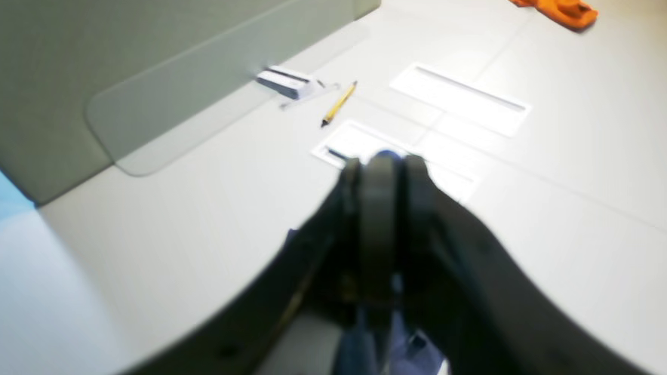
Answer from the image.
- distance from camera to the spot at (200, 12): 0.624 m.
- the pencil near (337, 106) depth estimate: 0.691 m.
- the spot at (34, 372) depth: 0.446 m.
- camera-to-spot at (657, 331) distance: 0.409 m.
